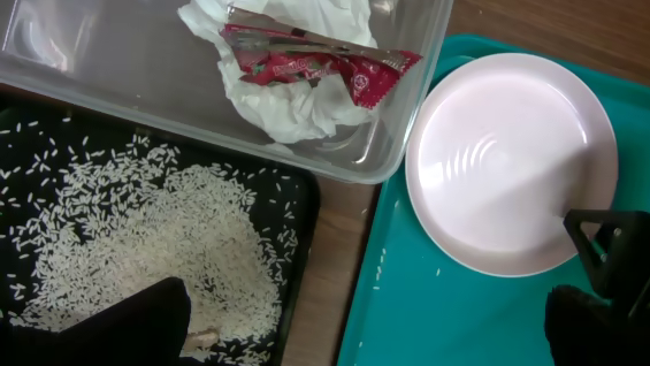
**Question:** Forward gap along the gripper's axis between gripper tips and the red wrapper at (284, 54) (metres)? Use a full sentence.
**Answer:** The approach depth from the fingertips to the red wrapper at (284, 54) is about 0.188 metres.

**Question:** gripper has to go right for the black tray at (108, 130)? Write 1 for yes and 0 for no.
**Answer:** 0

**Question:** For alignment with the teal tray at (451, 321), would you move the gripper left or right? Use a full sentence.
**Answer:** Relative to my fingers, the teal tray at (451, 321) is on my right.

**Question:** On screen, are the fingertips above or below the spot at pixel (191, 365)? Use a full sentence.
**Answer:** In the camera image, the fingertips are above the spot at pixel (191, 365).

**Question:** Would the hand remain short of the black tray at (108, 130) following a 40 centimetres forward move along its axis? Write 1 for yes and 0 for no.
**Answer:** 0

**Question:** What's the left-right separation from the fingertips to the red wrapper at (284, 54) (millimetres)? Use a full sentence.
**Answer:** The left/right gap between the gripper fingers and the red wrapper at (284, 54) measures 57 millimetres to the left.

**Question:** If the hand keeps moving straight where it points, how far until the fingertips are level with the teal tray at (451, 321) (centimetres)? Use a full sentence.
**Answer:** Looking down the gripper's axis, the fingertips are behind the teal tray at (451, 321) by 16.3 centimetres.

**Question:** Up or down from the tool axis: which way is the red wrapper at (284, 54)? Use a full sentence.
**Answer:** For pointing at the red wrapper at (284, 54), the required vertical shift in gripper coordinates is up.

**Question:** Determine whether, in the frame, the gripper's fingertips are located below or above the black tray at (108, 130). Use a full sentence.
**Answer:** In the frame, the gripper's fingertips are below the black tray at (108, 130).

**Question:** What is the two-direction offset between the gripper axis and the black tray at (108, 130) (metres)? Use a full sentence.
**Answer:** Aligning the claw with the black tray at (108, 130) in gripper coordinates takes 0.207 metres to the left and 0.032 metres down.

